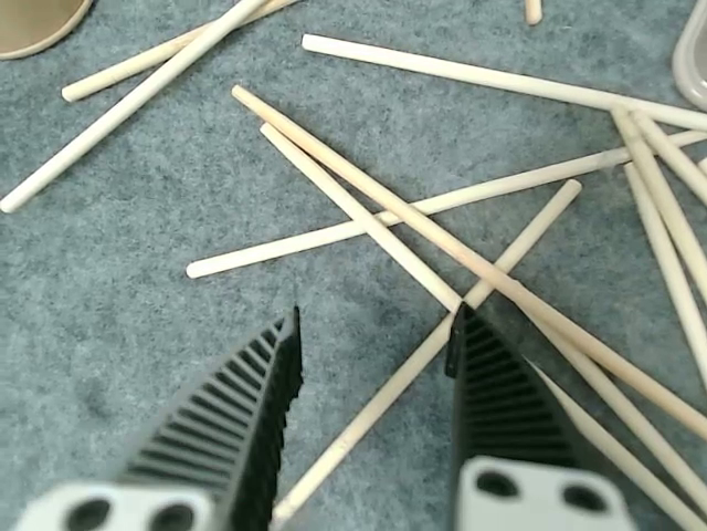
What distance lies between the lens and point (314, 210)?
0.554 ft

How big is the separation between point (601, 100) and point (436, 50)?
0.192ft

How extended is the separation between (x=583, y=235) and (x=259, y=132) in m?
0.12

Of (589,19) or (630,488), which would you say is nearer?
(630,488)

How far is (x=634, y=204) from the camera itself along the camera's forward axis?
16.1 cm

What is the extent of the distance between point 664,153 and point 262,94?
0.14 meters

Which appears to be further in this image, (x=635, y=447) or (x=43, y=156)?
(x=43, y=156)

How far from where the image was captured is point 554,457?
0.08 m

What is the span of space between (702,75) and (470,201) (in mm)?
88

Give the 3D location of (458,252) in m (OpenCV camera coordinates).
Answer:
(0.034, -0.005, 0.158)

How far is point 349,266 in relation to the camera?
0.16 m

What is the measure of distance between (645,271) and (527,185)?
0.04 m

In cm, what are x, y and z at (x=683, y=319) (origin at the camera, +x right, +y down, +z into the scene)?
(10.0, 1.5, 15.2)

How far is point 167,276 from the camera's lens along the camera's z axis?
6.63 inches

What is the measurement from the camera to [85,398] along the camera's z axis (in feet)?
0.53

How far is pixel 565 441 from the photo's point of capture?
0.278ft

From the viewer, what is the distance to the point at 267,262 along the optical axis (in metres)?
0.17

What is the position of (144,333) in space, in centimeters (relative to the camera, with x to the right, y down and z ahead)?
(-6.9, 2.1, 16.5)

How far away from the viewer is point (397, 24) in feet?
0.60

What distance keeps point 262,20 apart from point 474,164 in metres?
0.10
